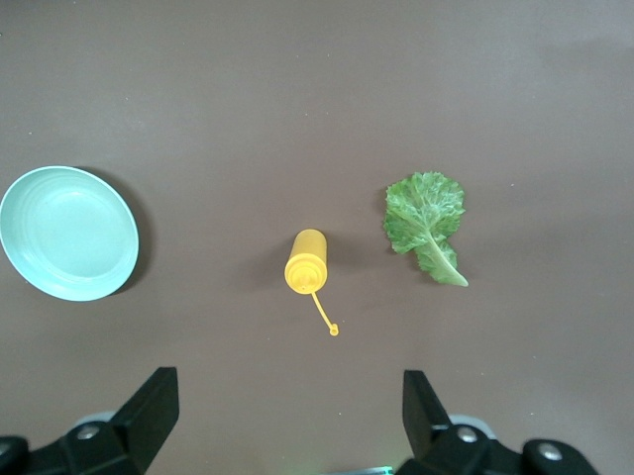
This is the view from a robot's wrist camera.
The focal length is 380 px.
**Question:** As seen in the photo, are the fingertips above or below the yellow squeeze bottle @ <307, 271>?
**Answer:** Below.

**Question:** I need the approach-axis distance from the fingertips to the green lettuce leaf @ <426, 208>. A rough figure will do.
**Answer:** 15 in.

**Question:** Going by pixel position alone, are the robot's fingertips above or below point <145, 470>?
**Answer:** Above.

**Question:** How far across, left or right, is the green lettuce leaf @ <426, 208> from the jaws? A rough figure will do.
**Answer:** Right by 6 in.

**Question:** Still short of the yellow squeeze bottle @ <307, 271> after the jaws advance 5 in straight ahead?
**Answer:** Yes.

